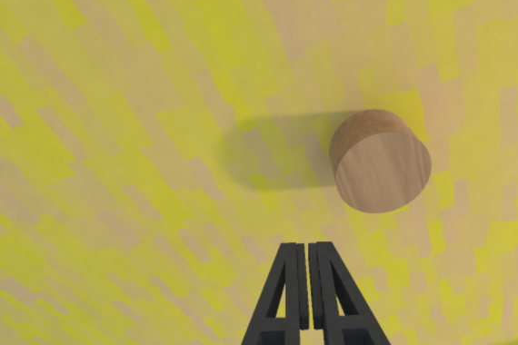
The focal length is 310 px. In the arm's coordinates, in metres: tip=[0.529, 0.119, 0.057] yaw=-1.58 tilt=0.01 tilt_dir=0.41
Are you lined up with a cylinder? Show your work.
Cylinder: at (378, 162)
Spot straight below the gripper: (299, 146)
Offset right in the picture: about 0.032 m
Offset up in the picture: about 0.003 m
Picture right, in the arm's axes = (cos(yaw), sin(yaw)) = (cos(-1.58), sin(-1.58)) = (-0.009, -1.000)
Picture up, in the arm's axes = (-sin(yaw), cos(yaw)) = (1.000, -0.009)
Move = offset right * picture right + offset up * picture up = 0.032 * (-0.009, -1.000) + 0.003 * (1.000, -0.009) = (0.003, -0.032) m
New position = tip + move = (0.529, 0.119) + (0.003, -0.032) = (0.532, 0.087) m
Length of the move = sqrt(0.003^2 + (-0.032)^2) = 0.032 m
Lined up (within 0.02 m)? 0.032 >= 0.02, so no
